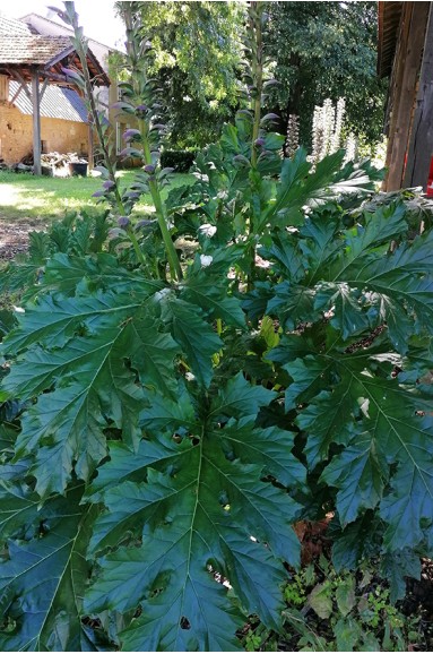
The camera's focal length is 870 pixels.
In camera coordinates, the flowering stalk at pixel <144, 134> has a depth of 236 cm.
